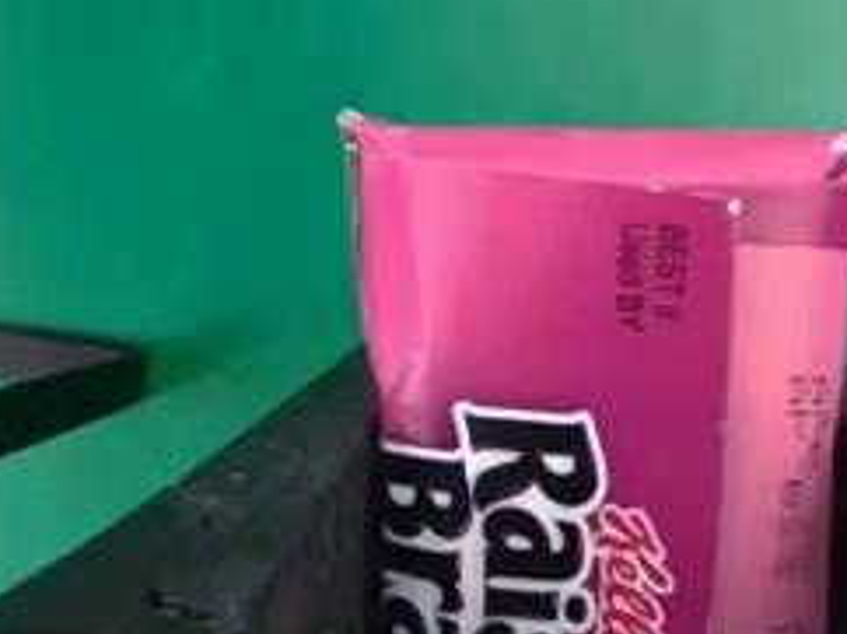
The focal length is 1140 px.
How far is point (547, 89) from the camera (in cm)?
21.2
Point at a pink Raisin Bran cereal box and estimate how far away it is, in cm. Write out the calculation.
Location: (603, 425)
Edges: (379, 462), (834, 462)
Size in the image = 834 - 379 = 455 px
True size ≈ 3.3 cm
Depth = focal length * true size / size in the image = 1140 * 3.3 / 455 = 8.3 cm
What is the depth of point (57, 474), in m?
0.223
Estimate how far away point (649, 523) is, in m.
0.081
